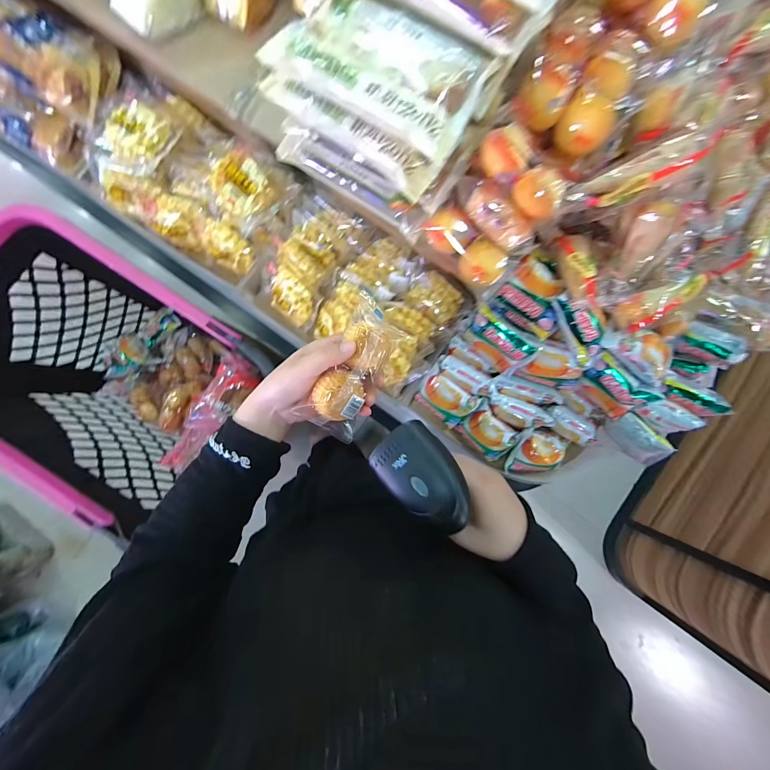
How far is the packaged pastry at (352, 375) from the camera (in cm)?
30.3
